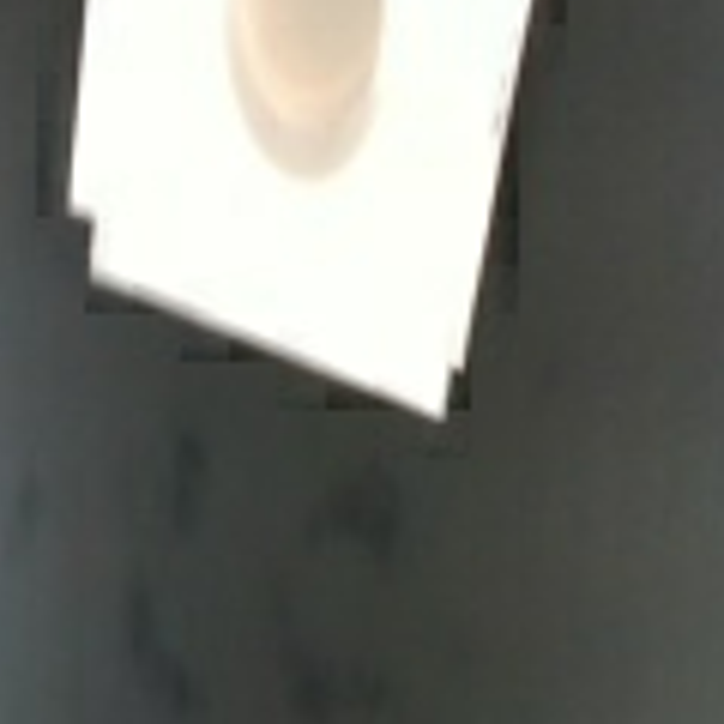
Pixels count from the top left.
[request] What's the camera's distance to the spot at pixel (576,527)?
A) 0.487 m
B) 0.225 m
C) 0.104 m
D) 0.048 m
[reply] B) 0.225 m
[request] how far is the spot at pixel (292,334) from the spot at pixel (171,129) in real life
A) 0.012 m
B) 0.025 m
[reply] B) 0.025 m
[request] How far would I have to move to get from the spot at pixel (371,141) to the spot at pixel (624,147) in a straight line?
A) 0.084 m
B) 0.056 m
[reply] A) 0.084 m
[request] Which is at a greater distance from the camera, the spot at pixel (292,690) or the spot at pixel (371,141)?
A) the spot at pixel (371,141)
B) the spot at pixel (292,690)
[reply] B) the spot at pixel (292,690)
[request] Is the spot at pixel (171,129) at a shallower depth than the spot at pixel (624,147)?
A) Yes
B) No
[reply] A) Yes
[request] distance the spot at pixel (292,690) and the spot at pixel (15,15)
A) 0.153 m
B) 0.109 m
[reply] B) 0.109 m
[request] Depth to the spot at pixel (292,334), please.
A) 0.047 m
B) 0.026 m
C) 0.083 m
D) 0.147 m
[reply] D) 0.147 m
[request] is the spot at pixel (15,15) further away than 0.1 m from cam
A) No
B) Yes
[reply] B) Yes
